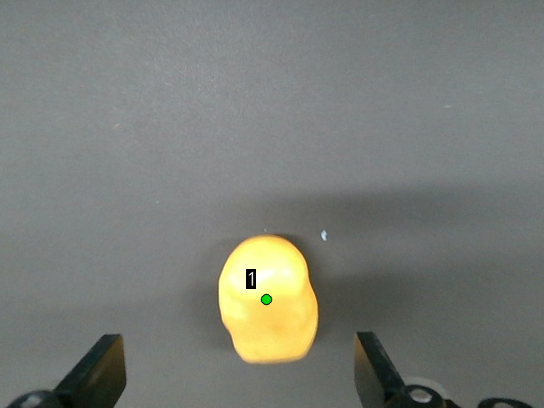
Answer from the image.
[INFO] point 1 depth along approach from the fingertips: 5.4 cm
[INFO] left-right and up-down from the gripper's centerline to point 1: right 1.1 cm and up 0.8 cm
